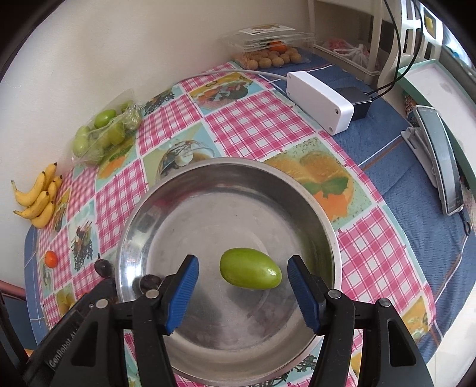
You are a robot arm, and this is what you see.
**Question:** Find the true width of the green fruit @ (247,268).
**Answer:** ~3.4 centimetres

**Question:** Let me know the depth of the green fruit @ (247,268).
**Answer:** ~14.5 centimetres

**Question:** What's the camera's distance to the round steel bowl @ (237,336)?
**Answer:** ~15.3 centimetres

